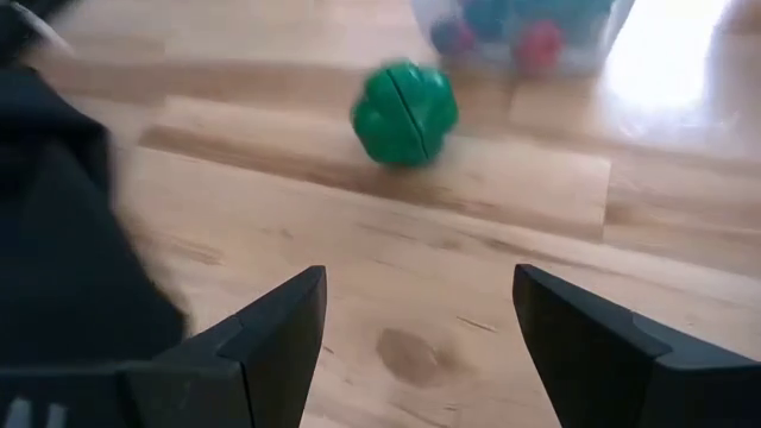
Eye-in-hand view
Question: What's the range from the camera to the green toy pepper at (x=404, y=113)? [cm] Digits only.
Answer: 16.4

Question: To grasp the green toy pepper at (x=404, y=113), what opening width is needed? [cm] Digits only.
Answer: 4.1

